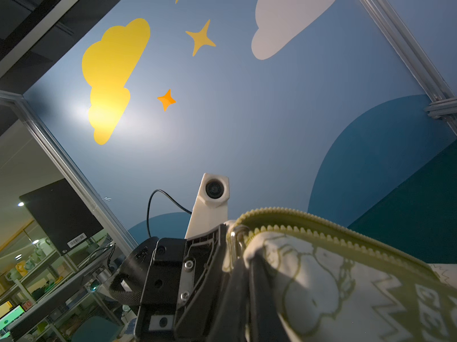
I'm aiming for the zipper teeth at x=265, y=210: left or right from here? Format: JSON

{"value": "right"}

